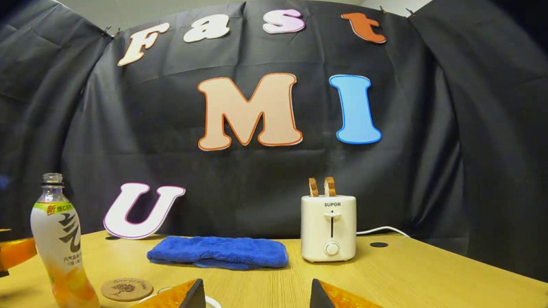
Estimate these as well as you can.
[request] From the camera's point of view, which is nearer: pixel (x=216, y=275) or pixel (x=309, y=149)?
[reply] pixel (x=216, y=275)
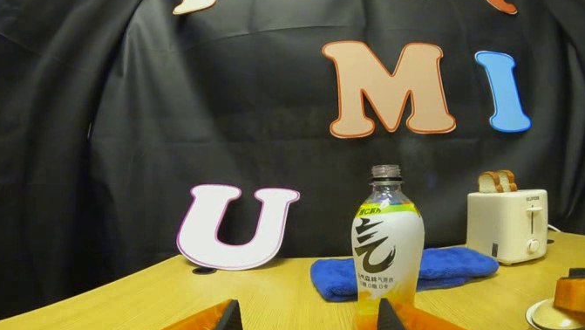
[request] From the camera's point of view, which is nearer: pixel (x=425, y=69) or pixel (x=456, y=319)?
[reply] pixel (x=456, y=319)
